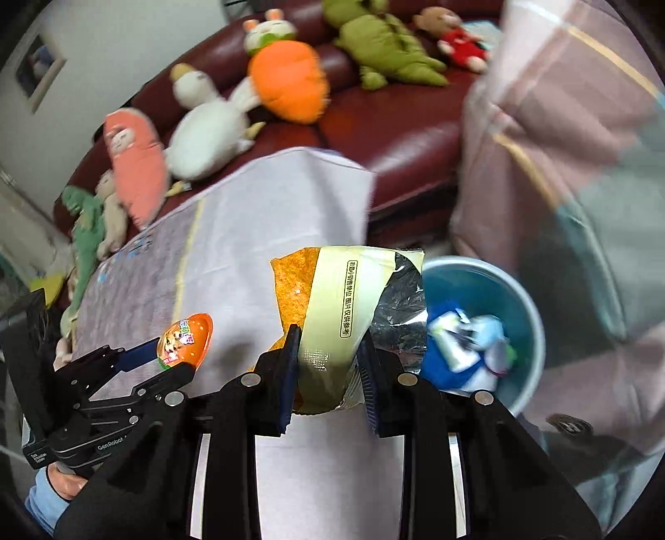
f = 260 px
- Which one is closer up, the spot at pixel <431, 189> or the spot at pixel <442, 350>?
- The spot at pixel <442, 350>
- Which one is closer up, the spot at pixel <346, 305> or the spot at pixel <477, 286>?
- The spot at pixel <346, 305>
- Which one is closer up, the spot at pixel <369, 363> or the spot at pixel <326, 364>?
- The spot at pixel <369, 363>
